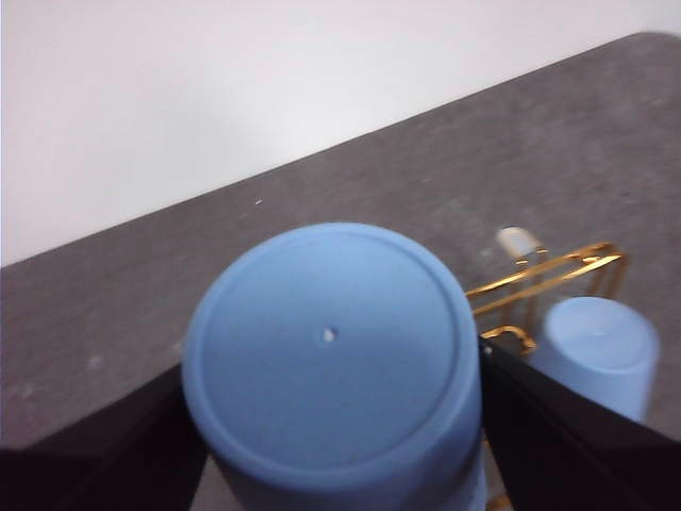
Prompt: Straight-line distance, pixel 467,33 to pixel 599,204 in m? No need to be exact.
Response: 0.29

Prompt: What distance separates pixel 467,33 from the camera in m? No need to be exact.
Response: 0.66

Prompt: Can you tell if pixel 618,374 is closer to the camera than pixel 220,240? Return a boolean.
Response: True

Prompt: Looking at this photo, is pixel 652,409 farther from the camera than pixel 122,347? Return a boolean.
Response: False

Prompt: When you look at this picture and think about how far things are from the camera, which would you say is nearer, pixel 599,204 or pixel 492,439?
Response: pixel 492,439

